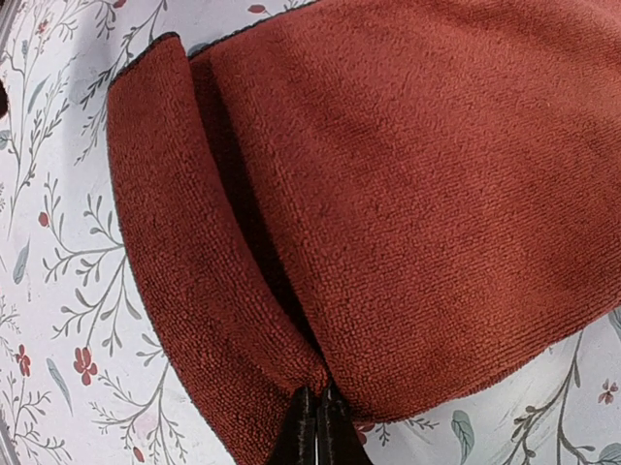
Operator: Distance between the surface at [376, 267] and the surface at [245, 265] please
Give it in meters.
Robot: 0.036 m
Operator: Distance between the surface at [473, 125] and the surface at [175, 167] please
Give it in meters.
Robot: 0.094 m
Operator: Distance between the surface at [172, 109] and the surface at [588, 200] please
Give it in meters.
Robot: 0.140 m
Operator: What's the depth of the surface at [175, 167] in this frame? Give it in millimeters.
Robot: 98 mm
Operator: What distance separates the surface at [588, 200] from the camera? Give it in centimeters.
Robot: 7.9 cm
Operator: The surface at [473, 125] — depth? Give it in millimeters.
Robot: 89 mm
